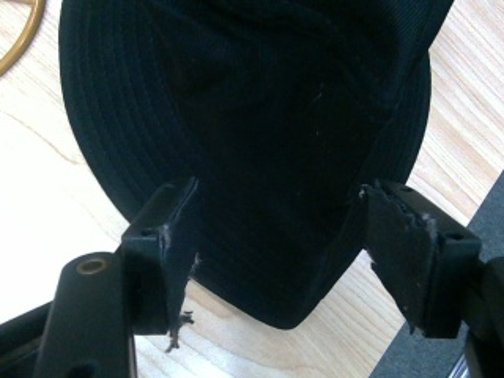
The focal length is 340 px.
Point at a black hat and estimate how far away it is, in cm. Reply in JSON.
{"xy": [259, 96], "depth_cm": 21.3}
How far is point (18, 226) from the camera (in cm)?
19.0
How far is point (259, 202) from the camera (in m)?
0.21
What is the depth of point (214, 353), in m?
0.20
